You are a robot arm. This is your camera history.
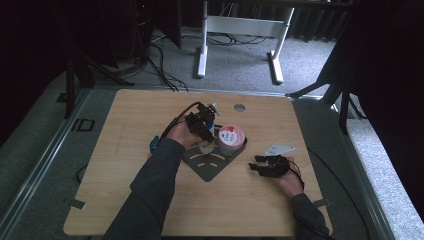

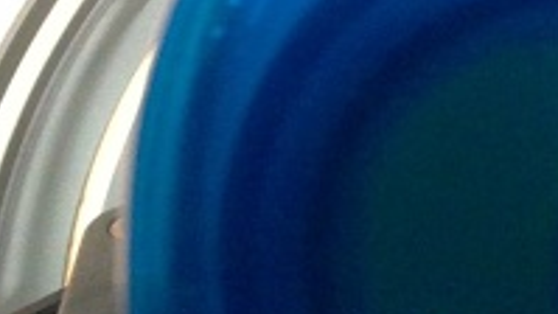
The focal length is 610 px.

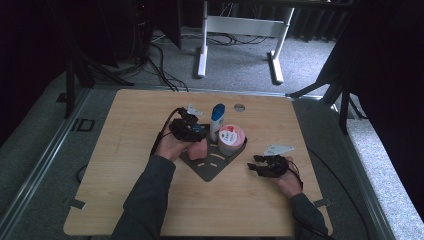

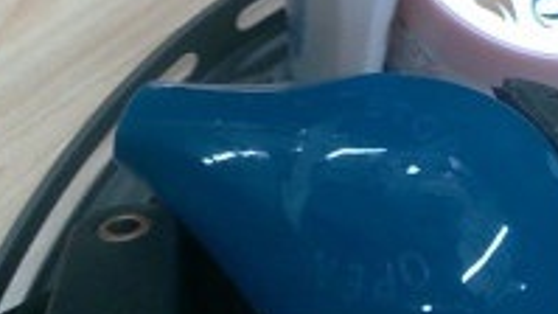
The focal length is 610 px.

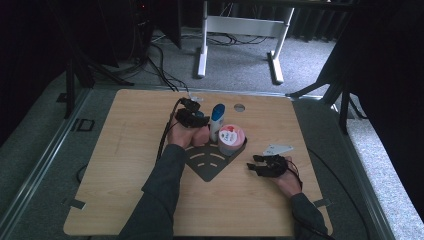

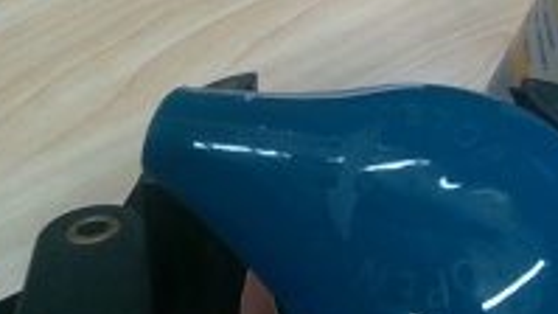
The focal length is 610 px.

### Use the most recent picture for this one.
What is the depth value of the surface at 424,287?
2.7 inches

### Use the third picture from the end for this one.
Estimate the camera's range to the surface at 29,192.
9.3 inches

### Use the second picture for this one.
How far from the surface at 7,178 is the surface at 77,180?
0.9 inches

